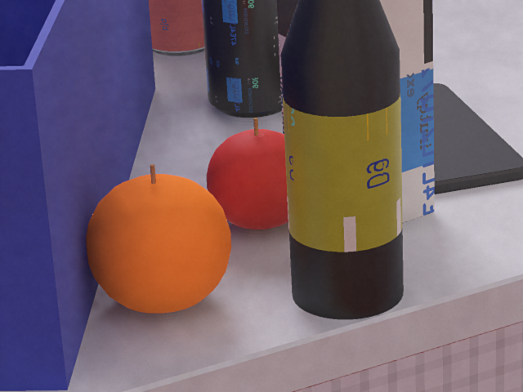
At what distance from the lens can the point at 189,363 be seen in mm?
895

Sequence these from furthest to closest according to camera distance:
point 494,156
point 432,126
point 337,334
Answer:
point 494,156, point 432,126, point 337,334

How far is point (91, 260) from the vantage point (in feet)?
3.03

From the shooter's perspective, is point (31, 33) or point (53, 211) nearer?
point (53, 211)

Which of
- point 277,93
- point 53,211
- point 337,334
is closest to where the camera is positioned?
point 53,211

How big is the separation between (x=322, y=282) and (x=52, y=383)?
150mm

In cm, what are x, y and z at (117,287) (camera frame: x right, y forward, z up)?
(-7.4, 91.6, -4.7)

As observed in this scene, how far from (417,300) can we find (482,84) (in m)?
0.31

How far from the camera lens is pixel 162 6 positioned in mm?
1276

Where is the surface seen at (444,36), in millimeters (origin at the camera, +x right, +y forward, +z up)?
(134, 1304, 117)

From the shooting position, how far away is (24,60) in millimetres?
1229

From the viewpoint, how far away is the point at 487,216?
1.03 m

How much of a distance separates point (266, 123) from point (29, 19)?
0.603 ft

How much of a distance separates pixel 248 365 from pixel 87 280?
0.342 ft

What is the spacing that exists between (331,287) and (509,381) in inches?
48.40

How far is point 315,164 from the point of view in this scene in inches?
35.19

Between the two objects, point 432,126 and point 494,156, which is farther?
point 494,156

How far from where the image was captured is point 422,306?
0.94 m

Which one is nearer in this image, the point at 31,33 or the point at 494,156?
the point at 494,156

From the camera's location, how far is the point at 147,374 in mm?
887

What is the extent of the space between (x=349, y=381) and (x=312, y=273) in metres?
1.09

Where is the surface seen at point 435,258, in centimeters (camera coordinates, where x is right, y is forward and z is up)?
(9.7, 98.5, -3.5)

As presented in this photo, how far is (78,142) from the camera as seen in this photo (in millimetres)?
921
